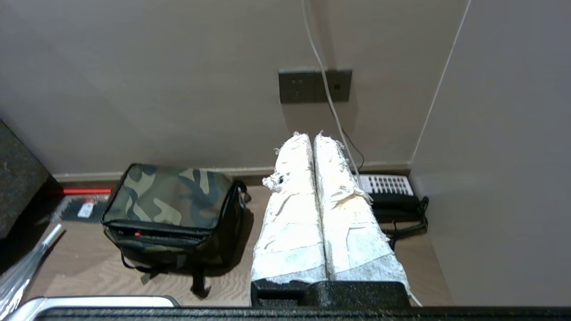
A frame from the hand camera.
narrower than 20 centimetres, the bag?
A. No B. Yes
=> A. No
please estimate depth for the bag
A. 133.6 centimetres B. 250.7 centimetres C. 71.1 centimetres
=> C. 71.1 centimetres
